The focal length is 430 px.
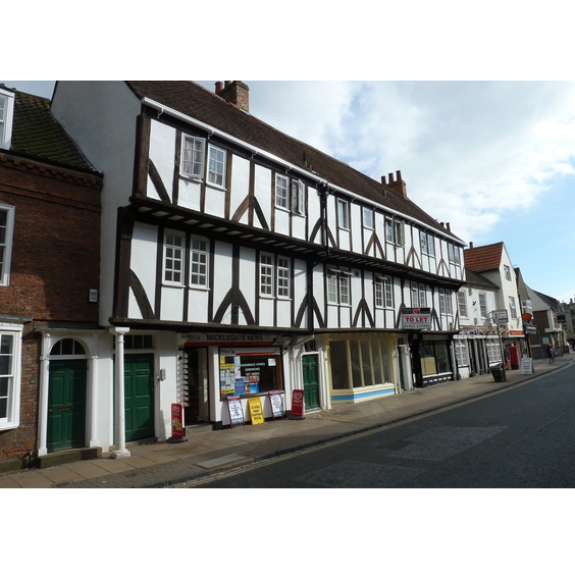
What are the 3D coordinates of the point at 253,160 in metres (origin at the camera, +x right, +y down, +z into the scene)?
(-1.15, -4.26, 14.56)

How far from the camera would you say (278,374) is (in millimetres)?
15999

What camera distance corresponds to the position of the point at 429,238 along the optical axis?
25297 millimetres

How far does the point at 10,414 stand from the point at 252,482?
5.81 metres

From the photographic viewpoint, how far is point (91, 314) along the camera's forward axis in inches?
444

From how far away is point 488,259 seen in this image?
3809 centimetres

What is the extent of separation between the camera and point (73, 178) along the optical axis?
453 inches

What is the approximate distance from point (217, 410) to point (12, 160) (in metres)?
8.76

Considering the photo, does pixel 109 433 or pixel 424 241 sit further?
pixel 424 241

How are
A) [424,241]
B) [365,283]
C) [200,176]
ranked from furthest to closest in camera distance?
[424,241], [365,283], [200,176]

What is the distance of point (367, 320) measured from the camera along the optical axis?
19.6m

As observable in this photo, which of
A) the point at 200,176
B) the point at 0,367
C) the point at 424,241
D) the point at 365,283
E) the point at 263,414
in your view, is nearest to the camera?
the point at 0,367

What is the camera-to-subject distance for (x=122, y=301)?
10938 mm

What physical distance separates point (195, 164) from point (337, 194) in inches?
294

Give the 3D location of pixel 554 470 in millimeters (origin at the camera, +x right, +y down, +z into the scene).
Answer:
(4372, 3001, 7161)

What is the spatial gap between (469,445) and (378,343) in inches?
472

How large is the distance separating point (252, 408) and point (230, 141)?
870 cm

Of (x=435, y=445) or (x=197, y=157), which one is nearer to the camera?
(x=435, y=445)

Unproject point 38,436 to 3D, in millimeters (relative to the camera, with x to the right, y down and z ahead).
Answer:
(-5640, 3379, 9847)

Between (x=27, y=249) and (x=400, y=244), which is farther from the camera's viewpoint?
(x=400, y=244)

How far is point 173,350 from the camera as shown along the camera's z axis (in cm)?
1260

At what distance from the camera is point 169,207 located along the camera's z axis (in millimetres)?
11509

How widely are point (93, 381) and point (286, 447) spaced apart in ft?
16.6
